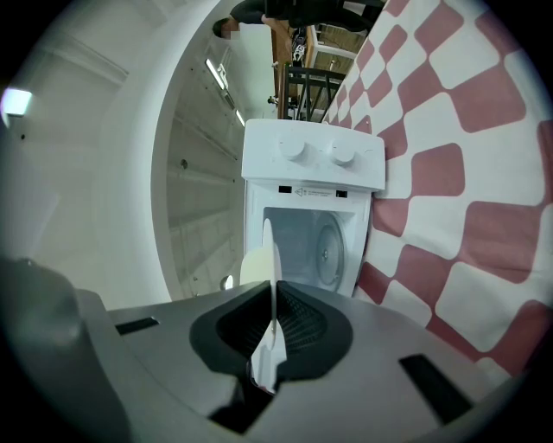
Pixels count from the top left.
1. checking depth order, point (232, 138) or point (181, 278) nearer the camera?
point (181, 278)
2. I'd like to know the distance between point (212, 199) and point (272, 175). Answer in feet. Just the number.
16.7
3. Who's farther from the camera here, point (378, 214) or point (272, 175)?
point (378, 214)
